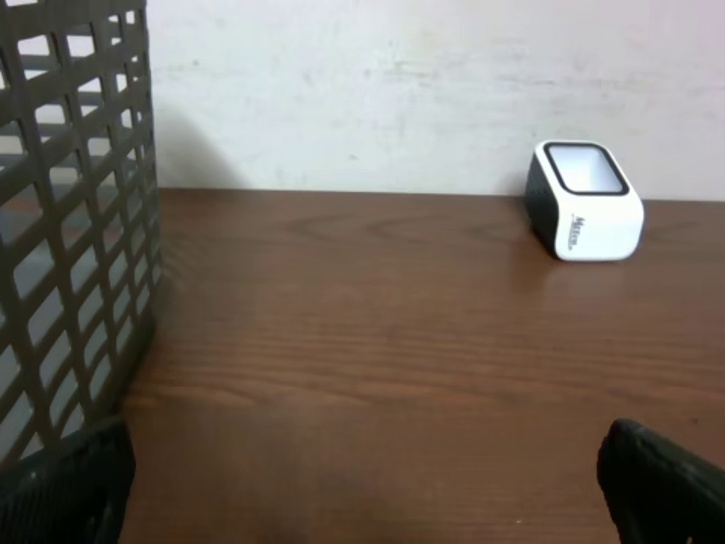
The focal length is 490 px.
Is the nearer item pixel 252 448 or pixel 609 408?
pixel 252 448

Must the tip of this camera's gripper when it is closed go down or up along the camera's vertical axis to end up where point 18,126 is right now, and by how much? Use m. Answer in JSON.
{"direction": "up", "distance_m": 0.085}

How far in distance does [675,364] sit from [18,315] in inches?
16.27

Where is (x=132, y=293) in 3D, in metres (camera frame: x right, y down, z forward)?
(-0.143, 0.014, 0.303)

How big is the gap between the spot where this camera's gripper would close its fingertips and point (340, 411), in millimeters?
230

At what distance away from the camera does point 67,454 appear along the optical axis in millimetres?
79

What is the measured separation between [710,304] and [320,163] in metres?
0.421

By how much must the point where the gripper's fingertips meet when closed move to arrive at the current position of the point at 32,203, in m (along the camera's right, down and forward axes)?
(-0.132, -0.062, 0.100)

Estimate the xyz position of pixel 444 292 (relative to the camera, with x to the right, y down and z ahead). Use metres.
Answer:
(0.073, 0.018, 0.437)

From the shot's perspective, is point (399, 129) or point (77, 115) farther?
point (399, 129)

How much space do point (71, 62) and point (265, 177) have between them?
38.6 cm

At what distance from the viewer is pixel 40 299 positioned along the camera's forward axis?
19.1cm

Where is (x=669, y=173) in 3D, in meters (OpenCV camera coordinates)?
(0.399, -0.128, 0.631)

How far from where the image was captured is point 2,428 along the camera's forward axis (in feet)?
0.578

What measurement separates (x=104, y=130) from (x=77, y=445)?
0.755 feet

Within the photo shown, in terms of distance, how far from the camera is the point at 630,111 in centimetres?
58.1

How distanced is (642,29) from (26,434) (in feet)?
2.120

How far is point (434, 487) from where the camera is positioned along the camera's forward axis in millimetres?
275

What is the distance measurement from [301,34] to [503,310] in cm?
34.5

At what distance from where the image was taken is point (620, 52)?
54.2cm

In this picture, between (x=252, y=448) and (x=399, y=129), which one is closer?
(x=252, y=448)

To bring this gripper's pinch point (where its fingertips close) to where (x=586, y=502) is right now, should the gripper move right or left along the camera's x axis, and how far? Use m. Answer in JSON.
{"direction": "right", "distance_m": 0.125}

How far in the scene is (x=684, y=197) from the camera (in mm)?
650

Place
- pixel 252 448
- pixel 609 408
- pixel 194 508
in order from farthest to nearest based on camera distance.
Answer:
pixel 609 408, pixel 252 448, pixel 194 508

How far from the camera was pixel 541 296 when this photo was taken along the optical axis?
43.8 centimetres

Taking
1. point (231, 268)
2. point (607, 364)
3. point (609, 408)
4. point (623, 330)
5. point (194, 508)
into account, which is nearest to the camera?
point (194, 508)

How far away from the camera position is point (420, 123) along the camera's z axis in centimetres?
56.6
